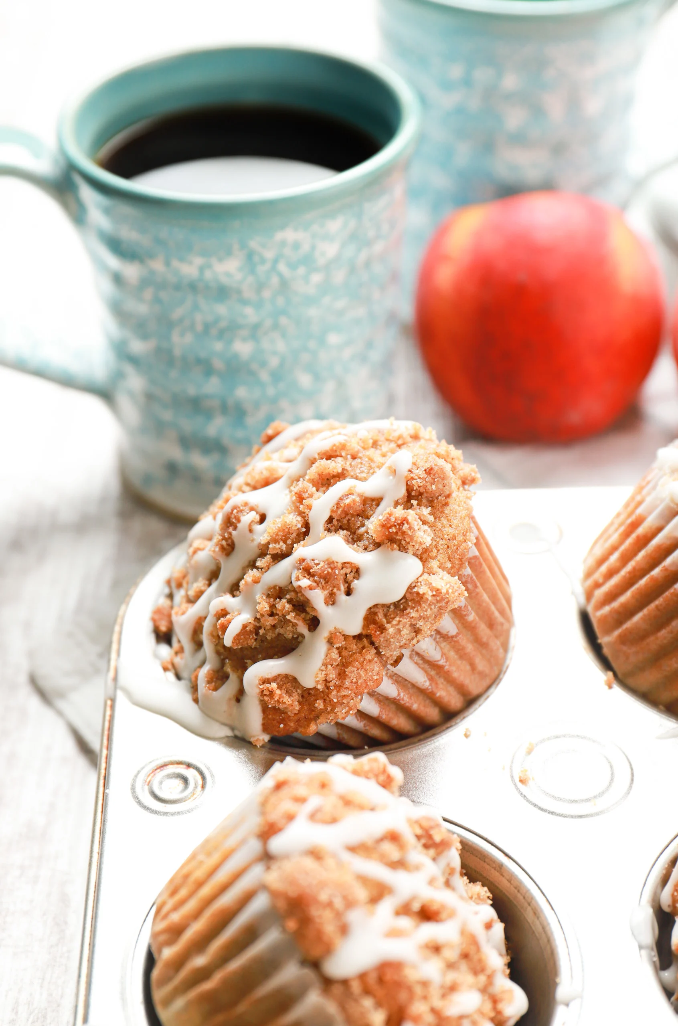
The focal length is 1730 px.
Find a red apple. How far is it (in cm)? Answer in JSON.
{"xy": [539, 315], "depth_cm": 47.9}
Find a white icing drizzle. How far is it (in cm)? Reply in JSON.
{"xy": [317, 547], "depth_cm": 35.8}
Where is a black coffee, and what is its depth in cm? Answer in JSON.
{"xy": [237, 138], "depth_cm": 47.9}
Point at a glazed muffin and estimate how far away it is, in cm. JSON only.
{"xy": [337, 587], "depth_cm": 35.8}
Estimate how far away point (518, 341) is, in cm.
48.2
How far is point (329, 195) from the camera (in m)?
0.425
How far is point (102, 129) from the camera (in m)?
0.465
